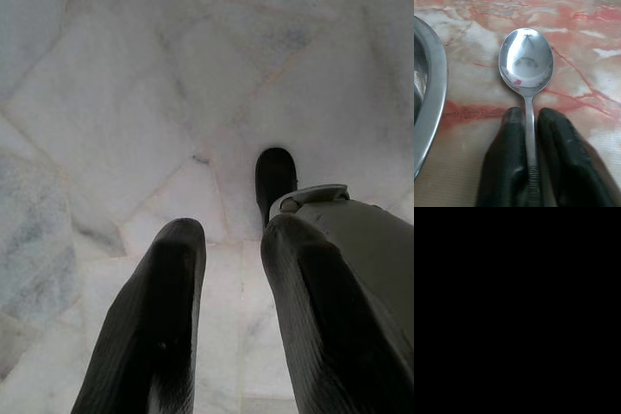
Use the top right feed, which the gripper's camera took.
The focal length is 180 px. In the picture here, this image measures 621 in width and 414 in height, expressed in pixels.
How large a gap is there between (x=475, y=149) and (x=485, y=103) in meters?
0.031

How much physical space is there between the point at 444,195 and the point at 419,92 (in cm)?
6.4

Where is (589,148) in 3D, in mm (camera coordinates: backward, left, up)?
(-75, -31, -19)

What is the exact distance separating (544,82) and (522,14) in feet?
0.321

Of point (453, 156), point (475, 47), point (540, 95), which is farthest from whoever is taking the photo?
point (475, 47)

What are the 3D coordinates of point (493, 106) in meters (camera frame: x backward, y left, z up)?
(-0.111, 0.016, -0.002)

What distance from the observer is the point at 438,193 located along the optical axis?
8.1cm

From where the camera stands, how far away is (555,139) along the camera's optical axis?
0.254 ft

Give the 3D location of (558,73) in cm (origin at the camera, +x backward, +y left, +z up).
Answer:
(-12.7, -3.0, 2.1)

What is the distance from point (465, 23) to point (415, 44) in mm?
93

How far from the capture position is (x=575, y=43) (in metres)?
0.149

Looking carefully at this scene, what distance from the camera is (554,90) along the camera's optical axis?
0.118m

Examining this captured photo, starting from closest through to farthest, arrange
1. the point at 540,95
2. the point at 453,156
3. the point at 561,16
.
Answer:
the point at 453,156, the point at 540,95, the point at 561,16

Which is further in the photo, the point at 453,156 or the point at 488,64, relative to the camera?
the point at 488,64

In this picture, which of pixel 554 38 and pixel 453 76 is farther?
pixel 554 38

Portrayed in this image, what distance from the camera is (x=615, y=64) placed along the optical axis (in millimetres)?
134

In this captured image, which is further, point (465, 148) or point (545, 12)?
point (545, 12)

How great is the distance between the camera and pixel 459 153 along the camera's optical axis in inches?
3.66

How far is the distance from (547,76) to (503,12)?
0.103 meters

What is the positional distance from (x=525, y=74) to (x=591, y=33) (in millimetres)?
80

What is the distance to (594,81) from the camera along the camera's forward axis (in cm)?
12.3

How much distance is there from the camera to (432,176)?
8.6 cm

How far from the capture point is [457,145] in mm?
96
